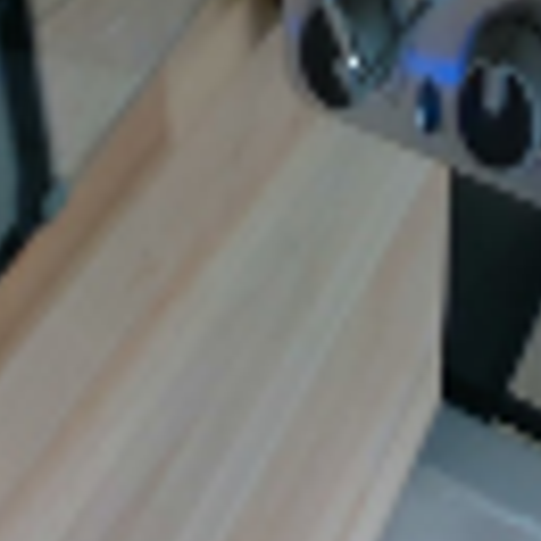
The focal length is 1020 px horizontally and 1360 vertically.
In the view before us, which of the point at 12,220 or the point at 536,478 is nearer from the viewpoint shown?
the point at 12,220

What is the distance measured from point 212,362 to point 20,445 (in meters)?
0.128

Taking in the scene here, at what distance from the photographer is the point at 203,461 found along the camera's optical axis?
1.605ft

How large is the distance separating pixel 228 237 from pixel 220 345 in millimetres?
40

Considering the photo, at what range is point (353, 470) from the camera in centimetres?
67.4

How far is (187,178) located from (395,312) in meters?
0.291

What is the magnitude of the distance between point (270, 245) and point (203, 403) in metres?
0.069

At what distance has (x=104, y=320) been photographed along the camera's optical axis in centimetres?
39.3

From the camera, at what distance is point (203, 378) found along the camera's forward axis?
0.472 m

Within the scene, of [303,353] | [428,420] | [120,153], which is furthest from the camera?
[428,420]

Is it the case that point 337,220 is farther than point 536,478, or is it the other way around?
point 536,478

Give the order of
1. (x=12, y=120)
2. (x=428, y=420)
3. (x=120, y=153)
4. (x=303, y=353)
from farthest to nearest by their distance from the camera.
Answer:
1. (x=428, y=420)
2. (x=303, y=353)
3. (x=120, y=153)
4. (x=12, y=120)

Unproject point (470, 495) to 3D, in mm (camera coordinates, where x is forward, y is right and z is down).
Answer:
(825, 159, 134)

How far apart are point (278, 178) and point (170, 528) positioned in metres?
0.134

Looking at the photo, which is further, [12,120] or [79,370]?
[79,370]

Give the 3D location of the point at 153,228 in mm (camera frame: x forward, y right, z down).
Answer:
(410, -47, -12)

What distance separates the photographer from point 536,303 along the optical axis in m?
1.022

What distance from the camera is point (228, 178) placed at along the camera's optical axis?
0.454 metres

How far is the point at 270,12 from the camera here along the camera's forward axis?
1.496 feet

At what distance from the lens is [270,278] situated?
51.1 centimetres

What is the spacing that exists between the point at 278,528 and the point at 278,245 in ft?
0.461

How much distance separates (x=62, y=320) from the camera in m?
0.371

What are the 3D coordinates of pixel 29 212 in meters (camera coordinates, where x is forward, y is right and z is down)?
(0.273, -0.064, -0.012)
